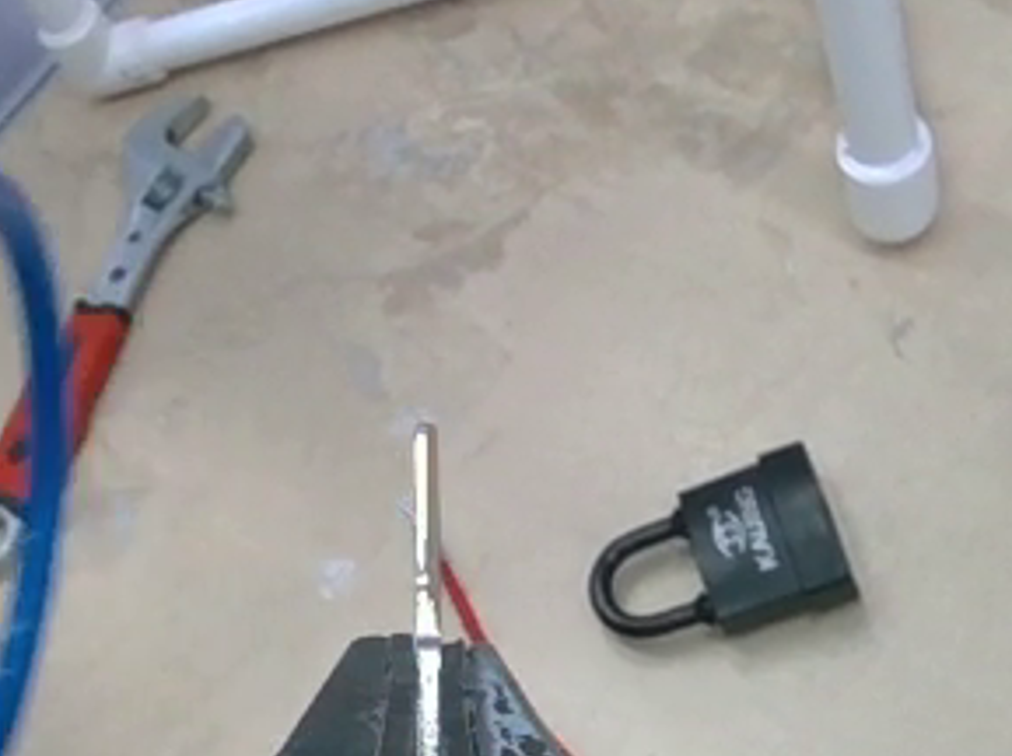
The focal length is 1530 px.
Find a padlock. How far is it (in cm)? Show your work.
Pixel: (747, 519)
Edges: (595, 603), (832, 518)
Size in pixels = √((832 - 595)² + (603 - 518)²) = 252 px
Physical size ≈ 9.0 cm
Distance = focal length · physical size / size in pixels = 1530 · 9.0 / 252 = 54.6 cm
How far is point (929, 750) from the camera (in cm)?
48.3
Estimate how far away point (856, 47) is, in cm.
49.5
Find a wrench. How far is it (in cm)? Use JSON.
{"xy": [180, 173], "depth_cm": 72.0}
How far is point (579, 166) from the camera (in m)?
0.66
